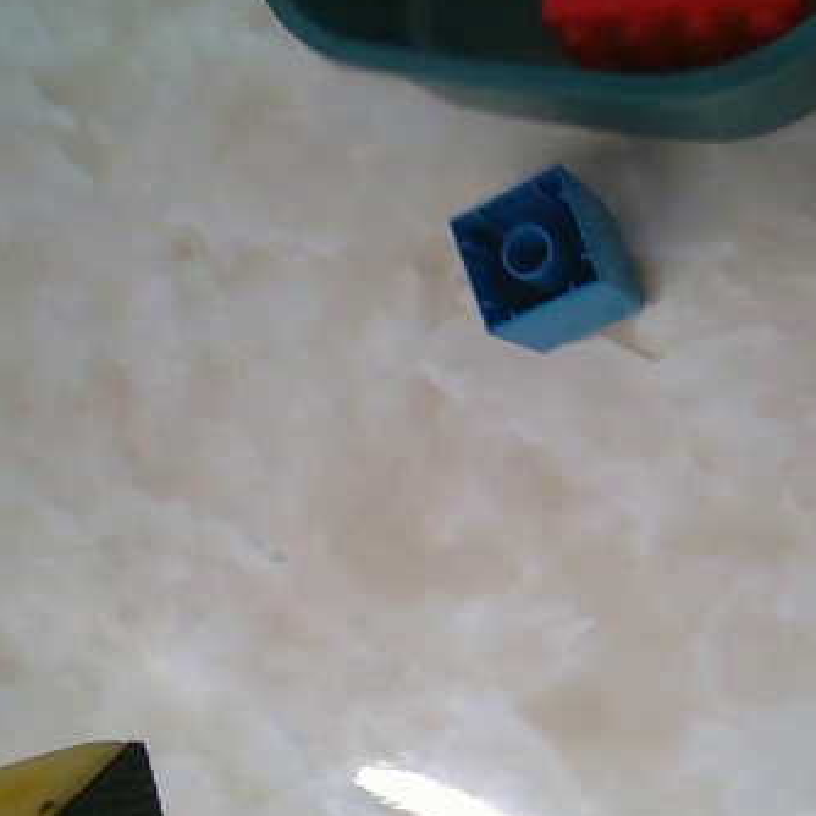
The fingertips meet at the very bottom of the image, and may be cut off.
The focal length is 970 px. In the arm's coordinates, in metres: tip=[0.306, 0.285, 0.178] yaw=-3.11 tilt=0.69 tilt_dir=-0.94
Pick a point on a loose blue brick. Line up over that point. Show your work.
Loose blue brick: at (546, 257)
Going straight down, the gripper lands at: (778, 627)
Gap right in the picture ≈ -0.050 m
Gap up in the picture ≈ 0.094 m
Picture right, in the arm's axes = (cos(yaw), sin(yaw)) = (cos(-3.11), sin(-3.11)) = (-1.000, -0.032)
Picture up, in the arm's axes = (-sin(yaw), cos(yaw)) = (0.032, -1.000)
Move = gap right × picture right + gap up × picture up = -0.050 × (-1.000, -0.032) + 0.094 × (0.032, -1.000) = (0.053, -0.092) m
Target = tip + move = (0.306, 0.285) + (0.053, -0.092) = (0.359, 0.193) m
Distance to move = √(0.053² + (-0.092)²) = 0.106 m
Already lined up (within 0.02 m)? 0.106 ≥ 0.02, so no
